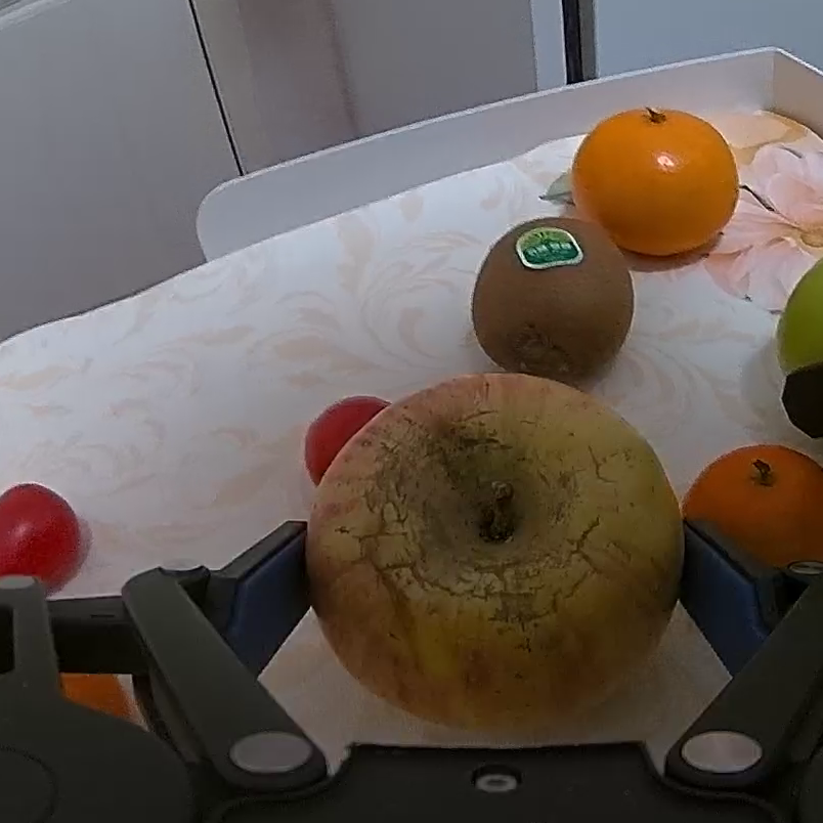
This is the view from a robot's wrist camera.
Versus the big russet yellow-red apple, is the small tangerine further right or further left in the image? Right.
Is the big russet yellow-red apple narrow enough to fit between fingers that open to 0.15 m? True or false? True.
